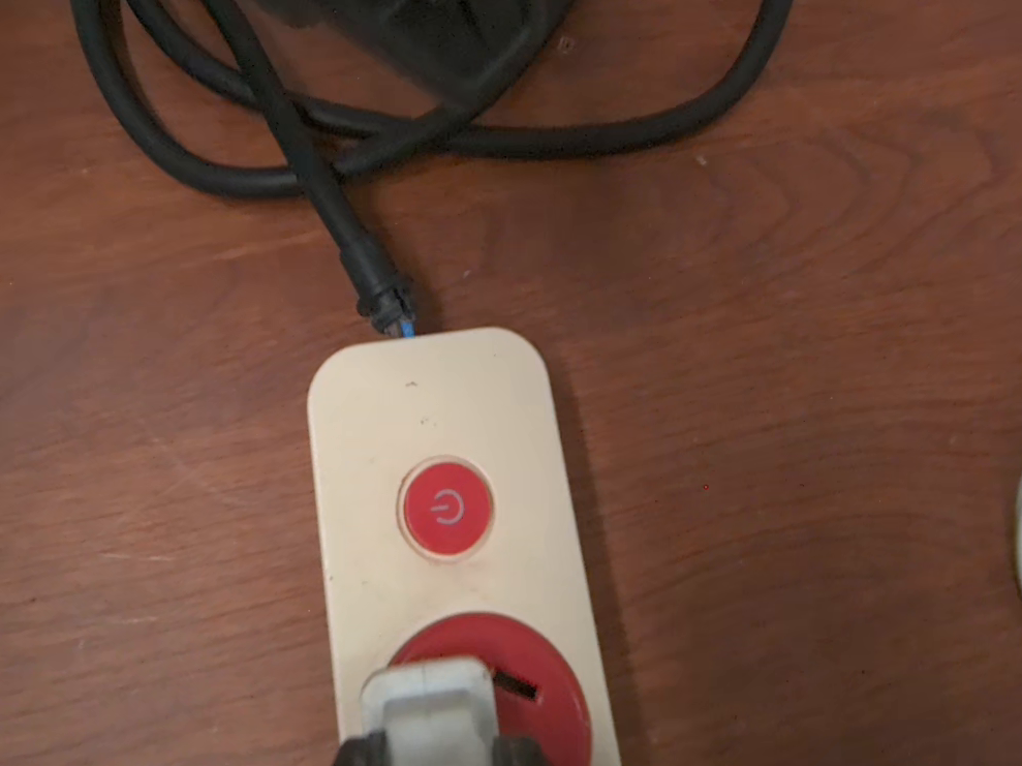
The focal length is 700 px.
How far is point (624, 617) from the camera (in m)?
0.145
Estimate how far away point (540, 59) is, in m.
0.175
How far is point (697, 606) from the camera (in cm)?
14.6
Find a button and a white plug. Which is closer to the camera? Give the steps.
Button: at (446, 497), depth ≈ 12.0 cm
White plug: at (426, 730), depth ≈ 9.0 cm
Depths: 9.0 < 12.0
Answer: white plug
